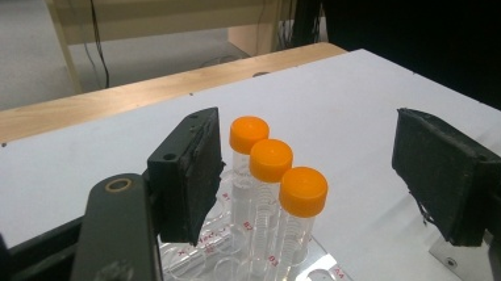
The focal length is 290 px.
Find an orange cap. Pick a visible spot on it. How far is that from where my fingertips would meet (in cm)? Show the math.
Where the fingertips would meet: pixel (303, 128), depth ~ 11.2 cm
Orange cap: pixel (303, 192), depth ~ 12.0 cm
Forward = object depth - fingertip depth = 12.0 - 11.2 = 0.8 cm
Right of the fingertips ~ 0.1 cm
Down from the fingertips ~ 2.7 cm
Straight-line distance = sqrt(forward**2 + right**2 + down**2) = sqrt(0.8**2 + 0.1**2 + 2.7**2) = 2.8 cm
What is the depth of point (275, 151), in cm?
13.8
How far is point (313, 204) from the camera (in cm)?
12.0
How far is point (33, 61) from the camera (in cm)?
183.3
